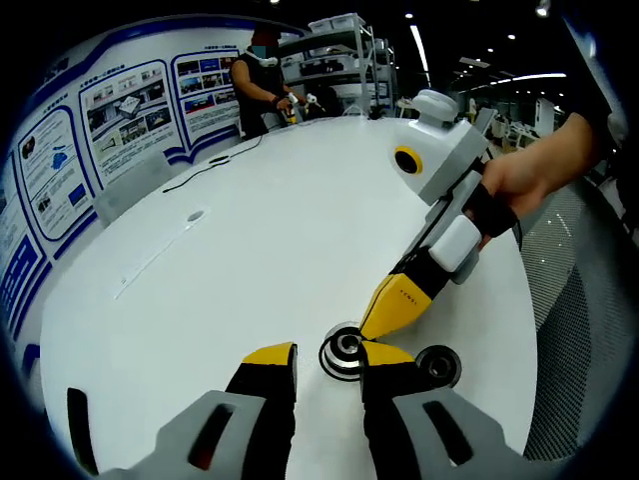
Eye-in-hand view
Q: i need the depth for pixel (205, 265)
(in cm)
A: Approx. 27.4 cm.
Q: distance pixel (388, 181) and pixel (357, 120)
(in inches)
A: Approx. 43.3 in.
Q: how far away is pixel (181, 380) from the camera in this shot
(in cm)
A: Approx. 14.3 cm.
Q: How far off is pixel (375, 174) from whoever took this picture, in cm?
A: Approx. 44.6 cm.
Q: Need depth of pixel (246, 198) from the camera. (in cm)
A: Approx. 42.8 cm.
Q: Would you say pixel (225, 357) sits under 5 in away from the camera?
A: No.
